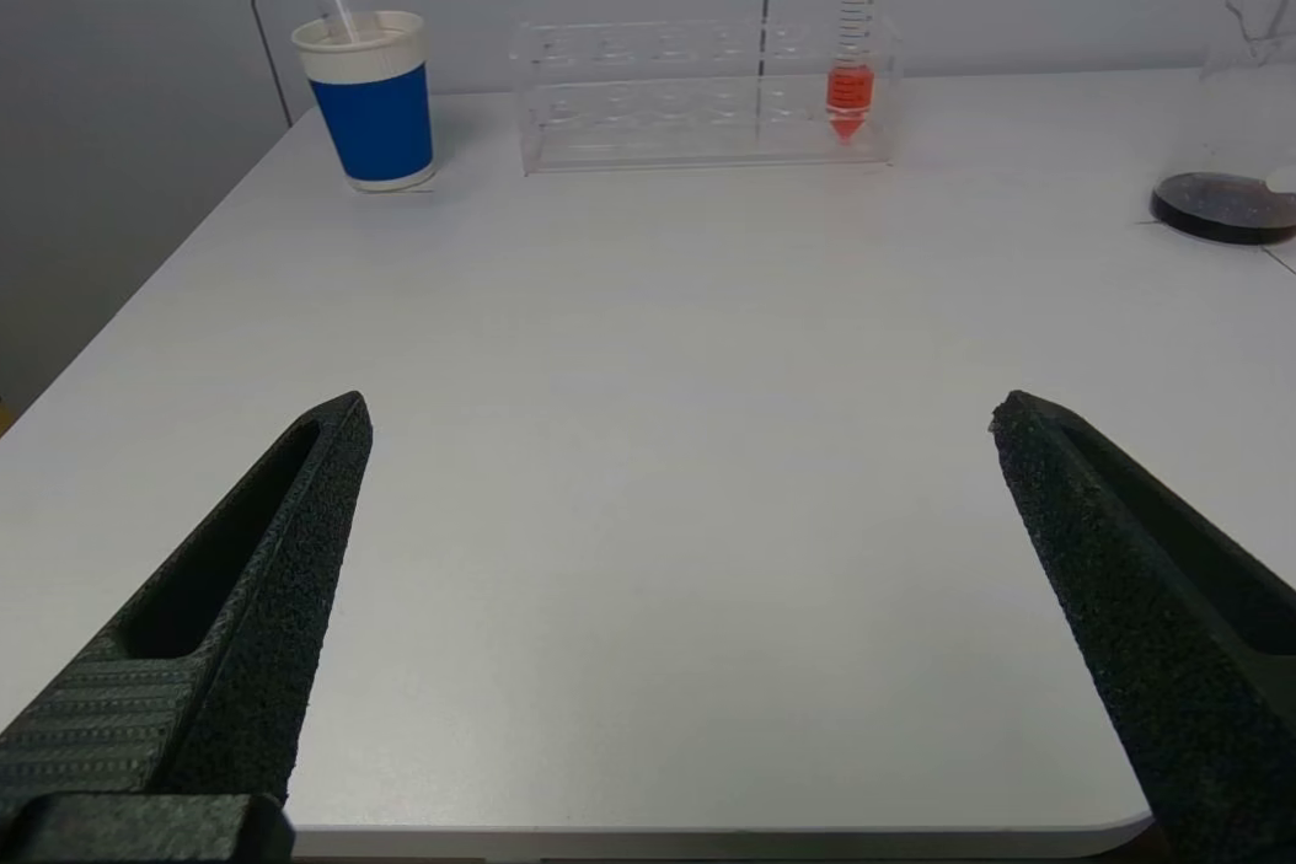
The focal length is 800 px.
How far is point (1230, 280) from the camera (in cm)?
39.3
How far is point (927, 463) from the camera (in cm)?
30.4
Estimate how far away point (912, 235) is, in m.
0.440
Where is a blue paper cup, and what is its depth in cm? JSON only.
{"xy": [368, 75], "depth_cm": 45.4}
